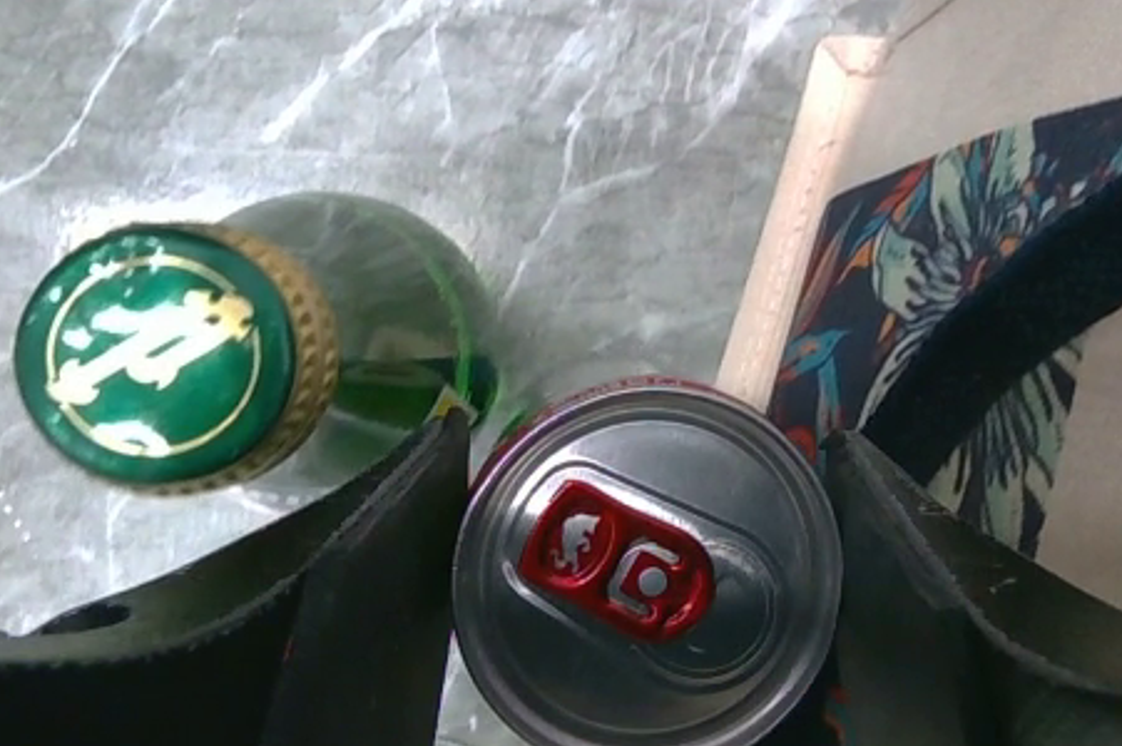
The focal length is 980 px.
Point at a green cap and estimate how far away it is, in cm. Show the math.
Pixel: (175, 361)
Edge pixels: (176, 227), (176, 491)
Size in pixels = 491 − 227 = 264 px
Physical size ≈ 2.5 cm
Distance from the camera = focal length × physical size ÷ size in pixels = 980 × 2.5 ÷ 264 = 9.3 cm
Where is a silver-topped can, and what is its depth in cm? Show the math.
Pixel: (650, 543)
Edge pixels: (454, 566), (839, 585)
Size in pixels = √((839 − 454)² + (585 − 566)²) = 385 px
Physical size ≈ 5.0 cm
Distance from the camera = focal length × physical size ÷ size in pixels = 980 × 5.0 ÷ 385 = 12.7 cm
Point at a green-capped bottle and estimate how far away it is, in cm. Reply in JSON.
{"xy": [262, 349], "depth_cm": 9.3}
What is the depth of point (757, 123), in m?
0.298
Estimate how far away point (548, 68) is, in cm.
28.6
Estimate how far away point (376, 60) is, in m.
0.276
